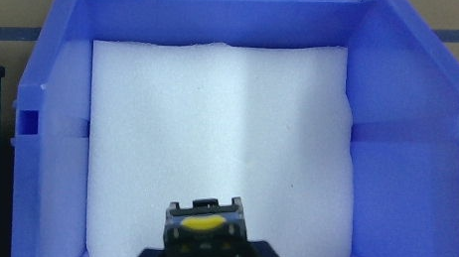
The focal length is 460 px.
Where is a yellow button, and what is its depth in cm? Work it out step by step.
Location: (208, 222)
Edges: (182, 224), (225, 222)
Size in pixels = sqrt((225 - 182)^2 + (224 - 222)^2) = 43 px
Real size ≈ 1.4 cm
Distance = focal length * real size / size in pixels = 460 * 1.4 / 43 = 15.0 cm
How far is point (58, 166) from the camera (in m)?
0.222
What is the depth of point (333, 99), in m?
0.305
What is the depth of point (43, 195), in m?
0.194
